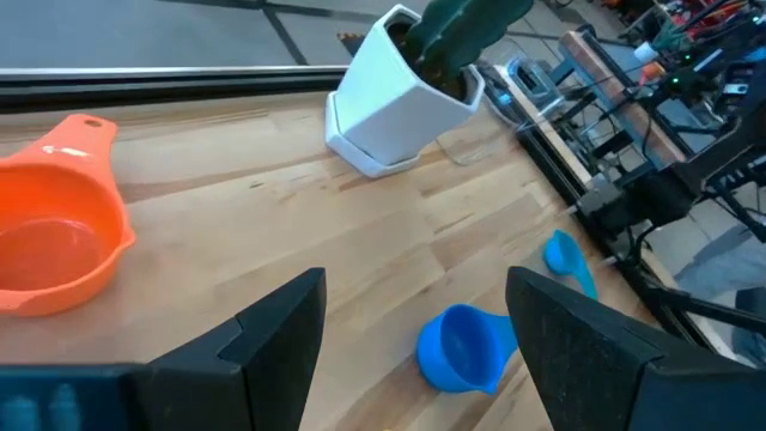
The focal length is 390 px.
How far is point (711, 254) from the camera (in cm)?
189.7
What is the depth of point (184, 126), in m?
0.360
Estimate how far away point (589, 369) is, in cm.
7.0
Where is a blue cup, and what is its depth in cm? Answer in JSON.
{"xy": [467, 340], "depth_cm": 39.0}
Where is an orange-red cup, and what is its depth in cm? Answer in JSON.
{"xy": [67, 235], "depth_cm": 26.4}
